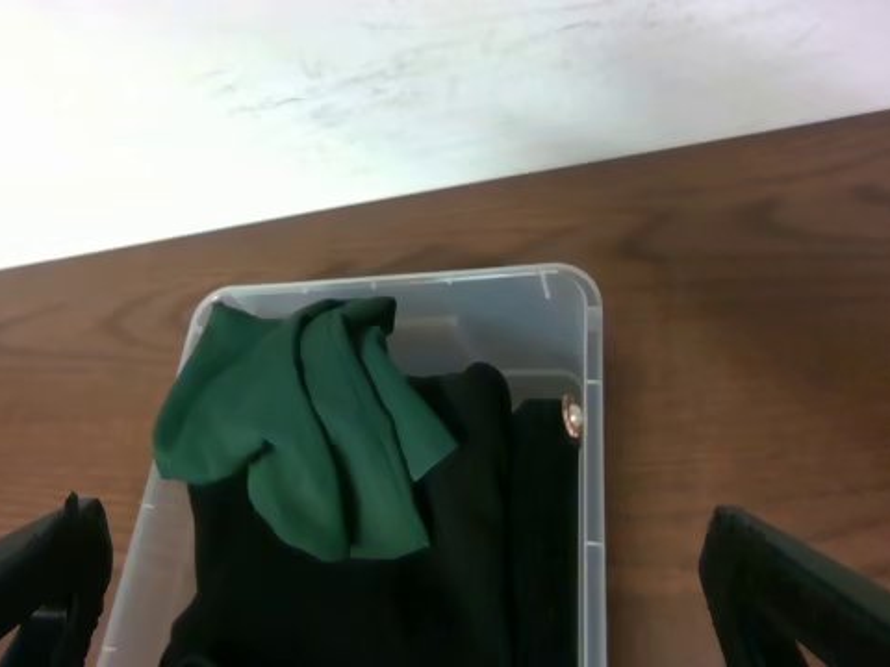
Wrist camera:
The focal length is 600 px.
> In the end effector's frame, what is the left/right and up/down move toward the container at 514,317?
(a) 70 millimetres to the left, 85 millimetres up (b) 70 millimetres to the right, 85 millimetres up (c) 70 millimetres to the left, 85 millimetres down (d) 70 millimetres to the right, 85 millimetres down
(d) 70 millimetres to the right, 85 millimetres down
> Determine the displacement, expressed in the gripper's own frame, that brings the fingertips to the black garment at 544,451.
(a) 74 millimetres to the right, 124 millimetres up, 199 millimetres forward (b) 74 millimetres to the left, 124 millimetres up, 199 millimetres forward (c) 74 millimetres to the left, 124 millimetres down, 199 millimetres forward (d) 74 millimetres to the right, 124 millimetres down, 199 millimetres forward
(d) 74 millimetres to the right, 124 millimetres down, 199 millimetres forward
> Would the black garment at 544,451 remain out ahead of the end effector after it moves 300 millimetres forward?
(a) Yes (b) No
(b) No
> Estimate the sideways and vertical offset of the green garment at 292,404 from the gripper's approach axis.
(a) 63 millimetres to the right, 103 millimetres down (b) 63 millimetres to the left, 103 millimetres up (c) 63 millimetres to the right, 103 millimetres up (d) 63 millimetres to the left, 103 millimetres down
(d) 63 millimetres to the left, 103 millimetres down
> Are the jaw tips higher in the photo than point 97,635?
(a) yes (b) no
(a) yes
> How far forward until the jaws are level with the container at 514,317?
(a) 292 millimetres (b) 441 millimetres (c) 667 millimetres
(a) 292 millimetres
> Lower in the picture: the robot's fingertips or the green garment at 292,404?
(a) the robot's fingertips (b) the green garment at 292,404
(a) the robot's fingertips
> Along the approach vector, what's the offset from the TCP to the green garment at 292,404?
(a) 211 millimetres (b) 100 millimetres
(a) 211 millimetres
